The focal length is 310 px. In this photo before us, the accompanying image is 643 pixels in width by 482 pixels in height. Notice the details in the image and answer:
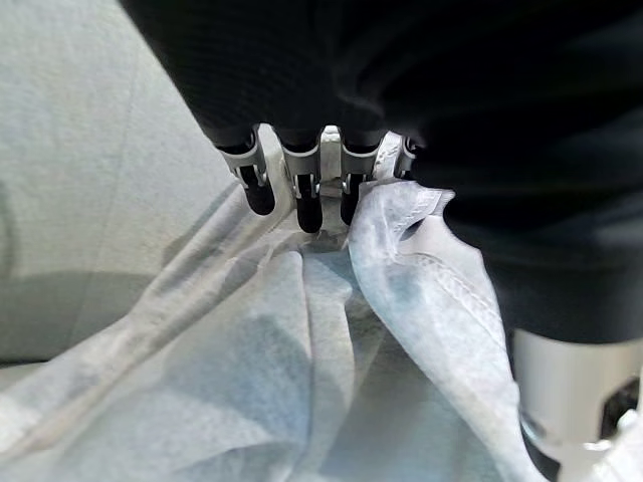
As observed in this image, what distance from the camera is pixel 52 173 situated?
158 millimetres

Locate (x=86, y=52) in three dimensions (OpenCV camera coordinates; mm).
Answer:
(-119, -102, 154)

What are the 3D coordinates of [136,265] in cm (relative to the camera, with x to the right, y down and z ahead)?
(-11.8, 0.4, 19.4)

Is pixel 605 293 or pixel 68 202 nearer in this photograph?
pixel 605 293

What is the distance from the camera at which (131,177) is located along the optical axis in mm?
181

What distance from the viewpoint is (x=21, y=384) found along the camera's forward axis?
5.95 inches

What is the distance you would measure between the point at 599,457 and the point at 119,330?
0.21 meters

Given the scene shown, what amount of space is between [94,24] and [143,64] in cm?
2.5

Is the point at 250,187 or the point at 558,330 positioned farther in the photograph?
the point at 250,187

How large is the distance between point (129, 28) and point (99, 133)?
0.185ft

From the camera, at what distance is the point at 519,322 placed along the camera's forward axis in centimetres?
6.5

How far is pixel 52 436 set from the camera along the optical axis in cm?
13.9

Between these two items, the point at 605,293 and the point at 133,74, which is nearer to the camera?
the point at 605,293

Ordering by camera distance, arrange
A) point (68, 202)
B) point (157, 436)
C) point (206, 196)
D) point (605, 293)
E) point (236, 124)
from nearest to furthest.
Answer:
point (605, 293) → point (236, 124) → point (157, 436) → point (68, 202) → point (206, 196)

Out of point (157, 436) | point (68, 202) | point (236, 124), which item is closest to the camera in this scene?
point (236, 124)

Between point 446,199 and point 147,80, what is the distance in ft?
0.57

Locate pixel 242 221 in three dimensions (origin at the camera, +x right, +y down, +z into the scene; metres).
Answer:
(-0.057, -0.025, 0.208)

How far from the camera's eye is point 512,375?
75 millimetres

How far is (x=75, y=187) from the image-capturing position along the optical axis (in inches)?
6.54

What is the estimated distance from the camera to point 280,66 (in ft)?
0.20

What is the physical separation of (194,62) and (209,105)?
13 millimetres

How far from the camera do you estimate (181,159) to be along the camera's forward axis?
196 mm

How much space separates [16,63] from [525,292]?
212 millimetres
